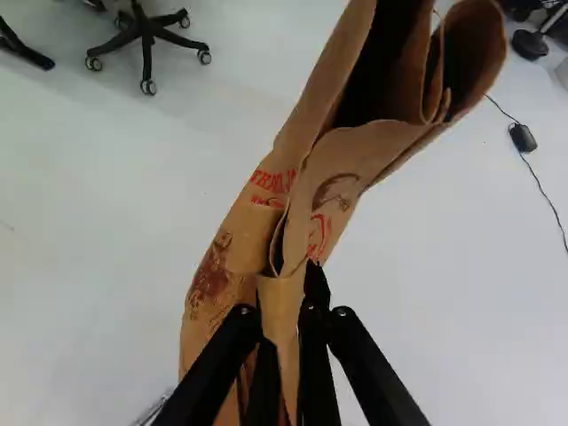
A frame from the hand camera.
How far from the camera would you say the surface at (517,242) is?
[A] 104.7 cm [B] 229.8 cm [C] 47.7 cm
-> A
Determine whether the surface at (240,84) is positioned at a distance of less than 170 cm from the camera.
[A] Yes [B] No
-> A
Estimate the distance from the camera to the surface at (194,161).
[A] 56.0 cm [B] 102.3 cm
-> B
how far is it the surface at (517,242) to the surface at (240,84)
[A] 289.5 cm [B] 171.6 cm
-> B
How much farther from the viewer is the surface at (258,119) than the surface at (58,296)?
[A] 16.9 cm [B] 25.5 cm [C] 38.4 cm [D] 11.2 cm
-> C
